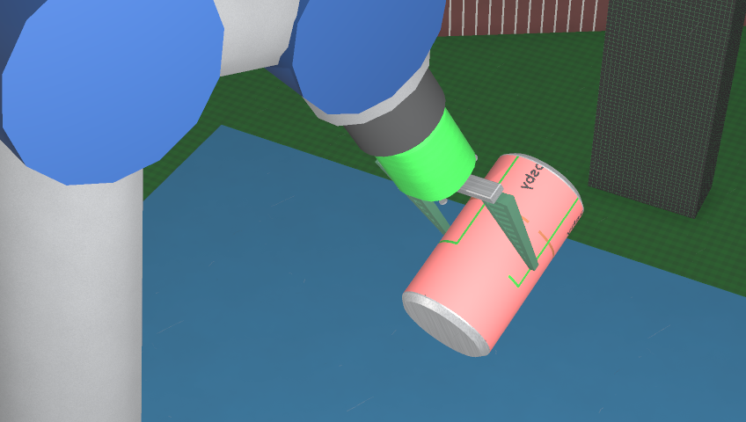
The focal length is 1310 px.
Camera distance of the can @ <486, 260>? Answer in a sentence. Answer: Seen from the camera, the can @ <486, 260> lies at a depth of 2.6 feet.
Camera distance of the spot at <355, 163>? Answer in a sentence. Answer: Seen from the camera, the spot at <355, 163> lies at a depth of 9.0 feet.
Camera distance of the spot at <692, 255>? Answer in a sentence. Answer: Seen from the camera, the spot at <692, 255> lies at a depth of 8.2 feet.
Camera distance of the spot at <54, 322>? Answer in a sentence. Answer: Seen from the camera, the spot at <54, 322> lies at a depth of 1.9 feet.
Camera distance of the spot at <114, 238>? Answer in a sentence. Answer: Seen from the camera, the spot at <114, 238> lies at a depth of 1.9 feet.
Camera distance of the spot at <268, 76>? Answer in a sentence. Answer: Seen from the camera, the spot at <268, 76> lies at a depth of 9.8 feet.
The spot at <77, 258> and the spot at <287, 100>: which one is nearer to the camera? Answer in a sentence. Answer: In this photo, of the spot at <77, 258> and the spot at <287, 100>, the one closer to the camera is the spot at <77, 258>.
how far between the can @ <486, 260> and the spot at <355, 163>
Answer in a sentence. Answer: The can @ <486, 260> and the spot at <355, 163> sit about 6.4 feet from each other.
